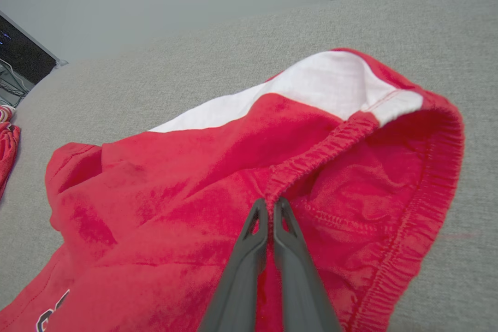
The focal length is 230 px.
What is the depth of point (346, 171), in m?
0.120
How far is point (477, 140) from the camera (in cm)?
12.6
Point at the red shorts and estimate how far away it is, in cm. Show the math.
Location: (180, 184)
Endpoints: (47, 191), (454, 190)
Size in pixels = √((454 − 47)² + (191 − 190)²) = 407 px
Real size ≈ 25.2 cm
Depth = focal length × real size ÷ size in pixels = 230 × 25.2 ÷ 407 = 14.2 cm
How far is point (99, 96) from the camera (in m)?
0.289
